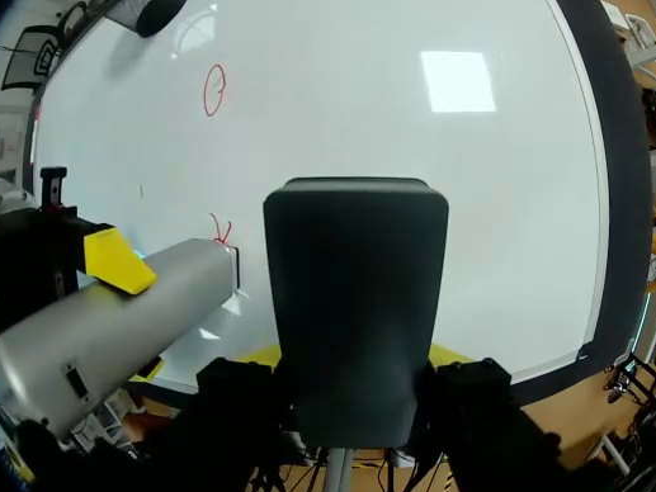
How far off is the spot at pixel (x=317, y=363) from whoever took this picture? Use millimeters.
I'd estimate 86 millimeters.
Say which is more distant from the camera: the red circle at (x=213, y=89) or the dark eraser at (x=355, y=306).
the red circle
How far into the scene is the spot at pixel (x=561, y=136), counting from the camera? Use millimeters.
Somewhere near 145 millimeters.
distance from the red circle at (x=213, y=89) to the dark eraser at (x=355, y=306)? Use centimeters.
My estimate is 22 centimeters.
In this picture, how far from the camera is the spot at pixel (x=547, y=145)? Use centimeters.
About 15 centimeters from the camera.
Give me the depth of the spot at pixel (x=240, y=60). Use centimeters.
It's about 18 centimeters away.
